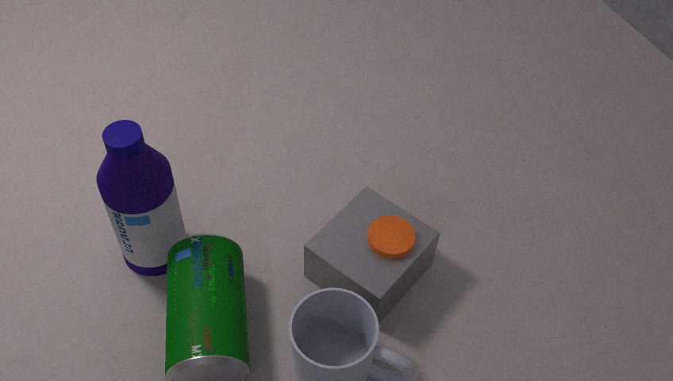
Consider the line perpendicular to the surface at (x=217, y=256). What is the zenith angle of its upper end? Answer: approximately 24°
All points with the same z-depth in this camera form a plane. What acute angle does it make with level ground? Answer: approximately 39°
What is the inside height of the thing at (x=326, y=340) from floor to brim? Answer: approximately 6 centimetres
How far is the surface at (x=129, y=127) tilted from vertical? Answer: approximately 90°
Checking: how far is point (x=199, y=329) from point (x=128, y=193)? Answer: approximately 12 centimetres
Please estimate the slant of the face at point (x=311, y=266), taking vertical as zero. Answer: approximately 0°
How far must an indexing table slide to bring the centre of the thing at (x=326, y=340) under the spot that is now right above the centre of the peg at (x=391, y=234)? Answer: approximately 11 centimetres
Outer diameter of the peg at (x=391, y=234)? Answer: approximately 4 centimetres
